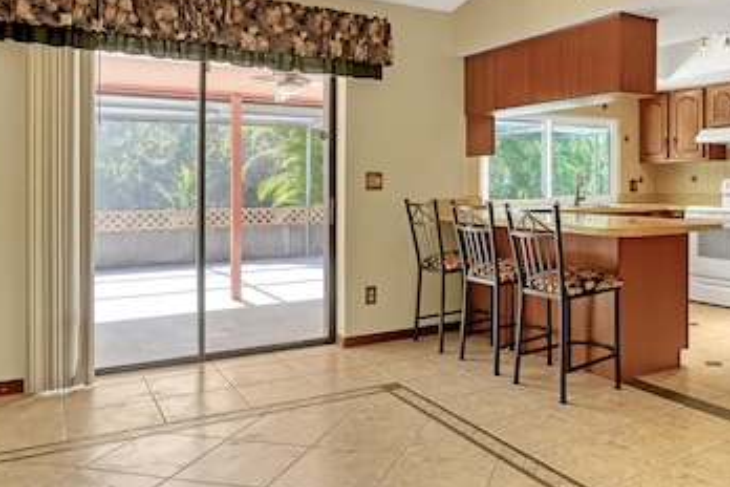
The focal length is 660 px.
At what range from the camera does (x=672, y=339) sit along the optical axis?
3.90 m

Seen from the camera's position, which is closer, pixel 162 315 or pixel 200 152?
pixel 200 152

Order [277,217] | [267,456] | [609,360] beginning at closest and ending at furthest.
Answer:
1. [267,456]
2. [609,360]
3. [277,217]

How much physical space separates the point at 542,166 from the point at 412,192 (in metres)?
2.12

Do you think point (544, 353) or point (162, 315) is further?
point (162, 315)

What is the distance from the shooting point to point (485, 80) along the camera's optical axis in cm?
477

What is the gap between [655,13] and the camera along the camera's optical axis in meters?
3.46

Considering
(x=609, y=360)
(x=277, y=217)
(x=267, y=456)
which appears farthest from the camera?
(x=277, y=217)

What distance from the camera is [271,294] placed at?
21.1 feet

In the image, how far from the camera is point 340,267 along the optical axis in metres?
4.75

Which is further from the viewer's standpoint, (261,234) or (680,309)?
(261,234)

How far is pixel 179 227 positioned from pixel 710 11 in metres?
3.52

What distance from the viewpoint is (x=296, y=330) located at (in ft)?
17.1

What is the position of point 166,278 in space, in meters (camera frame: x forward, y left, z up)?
(5.21, 1.42, -0.23)

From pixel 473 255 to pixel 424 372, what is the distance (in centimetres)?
78

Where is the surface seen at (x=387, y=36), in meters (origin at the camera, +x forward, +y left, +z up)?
(4.58, -0.16, 1.45)

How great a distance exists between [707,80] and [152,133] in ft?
16.6

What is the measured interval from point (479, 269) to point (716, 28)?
2.15 meters

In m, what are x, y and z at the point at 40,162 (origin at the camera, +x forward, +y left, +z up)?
(3.87, 1.71, 0.45)

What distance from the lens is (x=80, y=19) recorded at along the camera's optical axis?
379cm

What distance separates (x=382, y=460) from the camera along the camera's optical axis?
9.38 ft

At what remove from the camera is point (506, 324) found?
15.1 feet

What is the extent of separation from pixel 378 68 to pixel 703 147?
12.0ft
